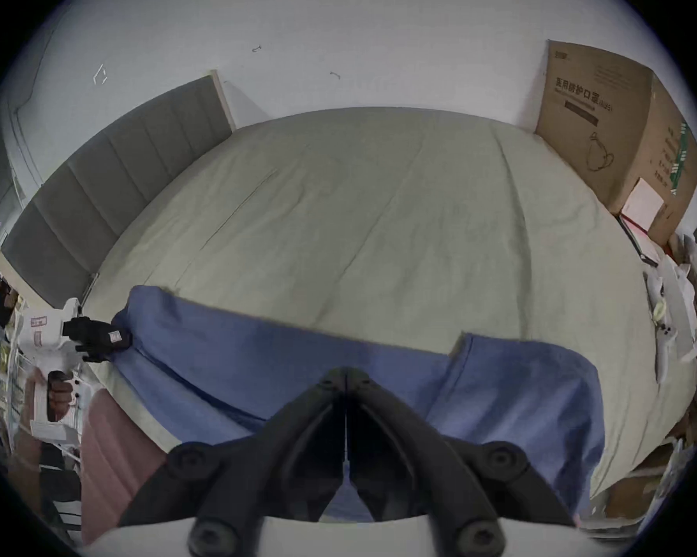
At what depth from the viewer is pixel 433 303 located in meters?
0.22

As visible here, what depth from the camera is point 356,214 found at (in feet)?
1.05

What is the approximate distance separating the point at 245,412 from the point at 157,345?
174mm

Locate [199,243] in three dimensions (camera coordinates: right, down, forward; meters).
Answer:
(-0.265, -0.063, 0.335)

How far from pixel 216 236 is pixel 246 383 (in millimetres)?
264

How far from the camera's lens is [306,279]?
260mm

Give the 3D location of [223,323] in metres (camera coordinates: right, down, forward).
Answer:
(-0.149, 0.054, 0.234)

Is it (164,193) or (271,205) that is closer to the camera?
(271,205)

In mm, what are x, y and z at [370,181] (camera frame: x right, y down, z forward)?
(39, -172, 370)

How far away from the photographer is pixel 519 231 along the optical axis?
0.881 ft

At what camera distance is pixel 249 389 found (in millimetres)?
186

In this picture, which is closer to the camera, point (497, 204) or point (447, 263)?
point (447, 263)

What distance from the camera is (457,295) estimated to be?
8.84 inches

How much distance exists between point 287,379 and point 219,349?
0.297ft

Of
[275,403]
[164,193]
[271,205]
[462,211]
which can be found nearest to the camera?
[275,403]

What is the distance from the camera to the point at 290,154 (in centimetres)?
50.0

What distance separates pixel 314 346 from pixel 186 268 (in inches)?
10.45

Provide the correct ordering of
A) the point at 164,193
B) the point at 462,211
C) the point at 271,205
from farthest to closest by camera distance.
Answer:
1. the point at 164,193
2. the point at 271,205
3. the point at 462,211

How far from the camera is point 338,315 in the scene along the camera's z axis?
228 millimetres

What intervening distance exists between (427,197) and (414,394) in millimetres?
290

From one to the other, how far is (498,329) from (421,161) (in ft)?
1.19

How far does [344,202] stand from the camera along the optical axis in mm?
340

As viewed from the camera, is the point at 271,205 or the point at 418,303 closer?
the point at 418,303
